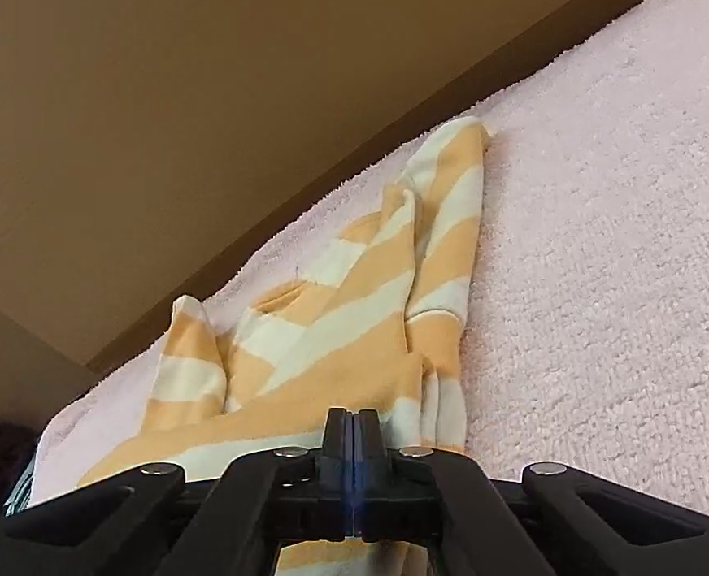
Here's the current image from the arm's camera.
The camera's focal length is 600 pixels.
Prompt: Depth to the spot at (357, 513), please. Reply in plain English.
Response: Relative to the camera, the spot at (357, 513) sits at a depth of 94 millimetres.

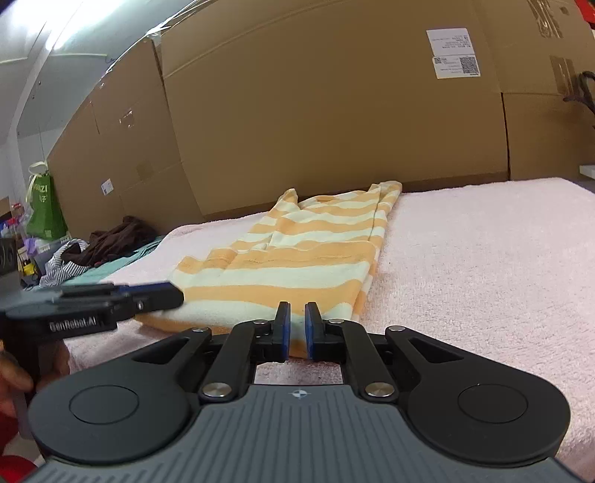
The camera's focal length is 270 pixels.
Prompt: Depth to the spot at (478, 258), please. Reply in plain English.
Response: Relative to the camera, the spot at (478, 258) sits at a depth of 187 millimetres.

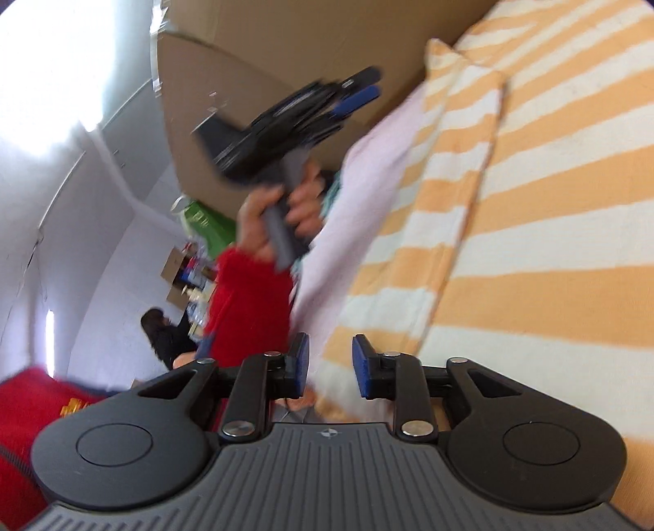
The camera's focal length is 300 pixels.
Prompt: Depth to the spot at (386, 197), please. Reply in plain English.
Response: Relative to the camera, the spot at (386, 197) sits at a depth of 304 millimetres.

